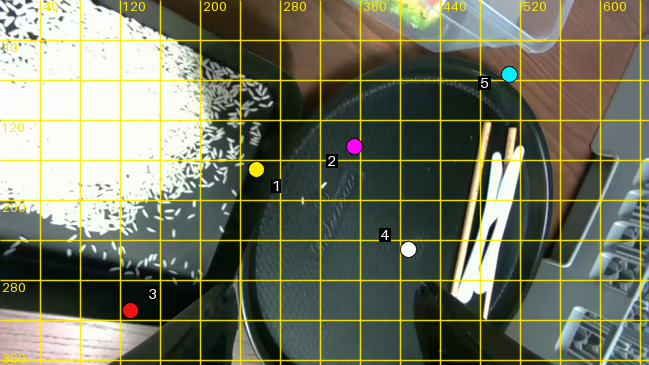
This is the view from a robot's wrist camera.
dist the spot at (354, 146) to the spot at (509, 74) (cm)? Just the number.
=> 19.5
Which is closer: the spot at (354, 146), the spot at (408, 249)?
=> spot at (354, 146)
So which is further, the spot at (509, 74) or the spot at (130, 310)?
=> spot at (509, 74)
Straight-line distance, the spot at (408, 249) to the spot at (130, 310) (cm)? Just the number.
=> 24.4
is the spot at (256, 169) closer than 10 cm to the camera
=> no
